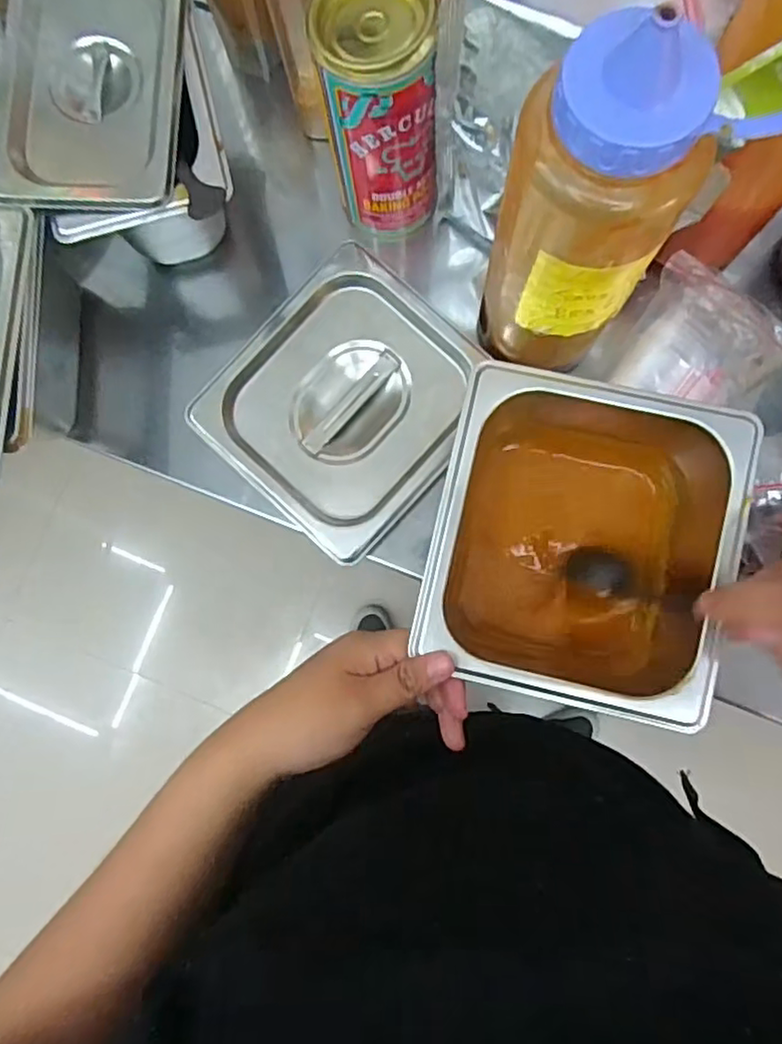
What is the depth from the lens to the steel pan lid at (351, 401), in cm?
43.6
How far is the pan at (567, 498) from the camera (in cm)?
38.4
